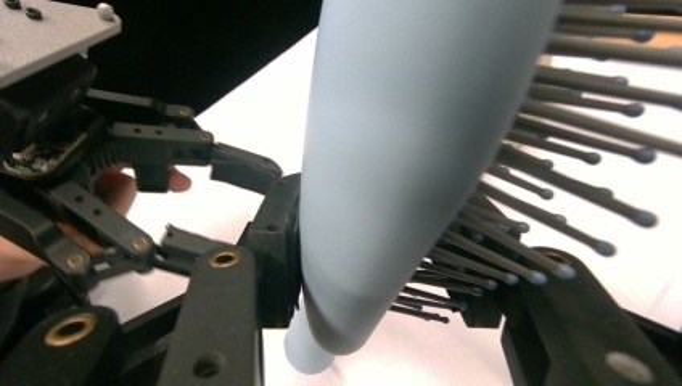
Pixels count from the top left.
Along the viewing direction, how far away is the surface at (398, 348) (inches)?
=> 8
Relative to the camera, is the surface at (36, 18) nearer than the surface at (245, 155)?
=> yes
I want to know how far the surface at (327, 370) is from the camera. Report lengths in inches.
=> 9
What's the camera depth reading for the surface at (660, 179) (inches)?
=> 9
